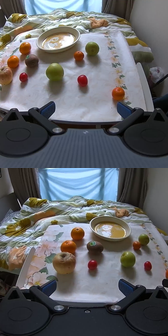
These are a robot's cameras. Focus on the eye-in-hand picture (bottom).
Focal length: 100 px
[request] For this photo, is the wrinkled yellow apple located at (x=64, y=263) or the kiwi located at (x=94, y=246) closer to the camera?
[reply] The wrinkled yellow apple
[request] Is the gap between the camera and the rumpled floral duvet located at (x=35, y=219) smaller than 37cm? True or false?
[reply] False
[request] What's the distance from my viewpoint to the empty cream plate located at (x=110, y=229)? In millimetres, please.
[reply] 452mm
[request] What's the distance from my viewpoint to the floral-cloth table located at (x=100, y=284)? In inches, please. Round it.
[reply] 11in
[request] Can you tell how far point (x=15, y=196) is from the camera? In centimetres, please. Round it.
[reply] 113cm
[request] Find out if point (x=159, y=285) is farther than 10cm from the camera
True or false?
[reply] True
